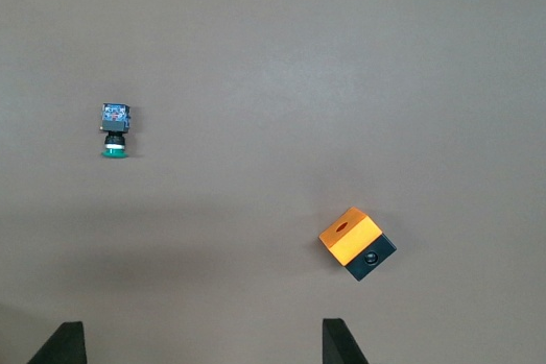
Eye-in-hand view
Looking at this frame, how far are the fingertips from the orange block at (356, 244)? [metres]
Measured from the fingertips, the orange block at (356, 244) is 0.440 m away.

